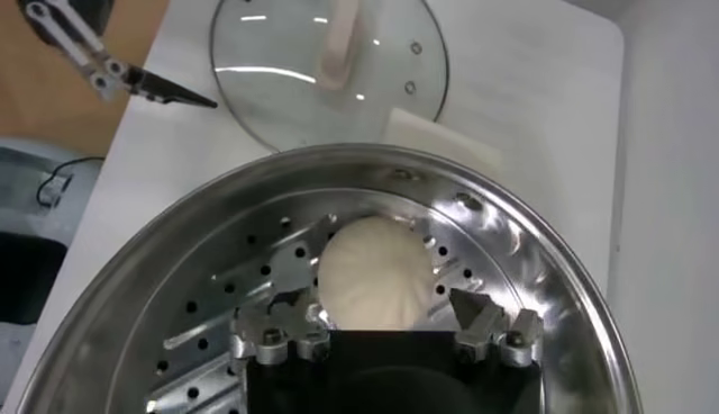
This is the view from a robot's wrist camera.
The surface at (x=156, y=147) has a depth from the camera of 39 cm.
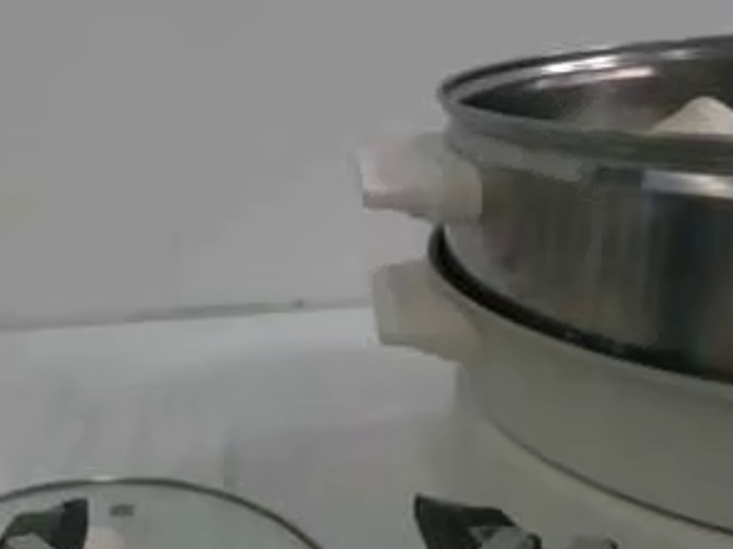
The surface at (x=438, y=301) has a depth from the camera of 36 cm.
